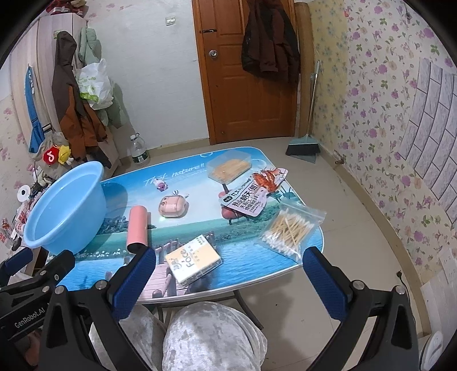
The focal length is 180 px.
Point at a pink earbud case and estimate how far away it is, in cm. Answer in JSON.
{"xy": [173, 206], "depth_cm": 28.9}
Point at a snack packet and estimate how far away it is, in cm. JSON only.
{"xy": [251, 193], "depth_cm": 32.7}
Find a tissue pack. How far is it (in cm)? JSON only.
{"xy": [194, 262], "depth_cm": 21.0}
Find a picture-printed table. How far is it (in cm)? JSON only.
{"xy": [243, 251], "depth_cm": 24.2}
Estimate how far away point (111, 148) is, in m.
1.42
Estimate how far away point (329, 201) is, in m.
1.05
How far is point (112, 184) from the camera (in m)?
0.41
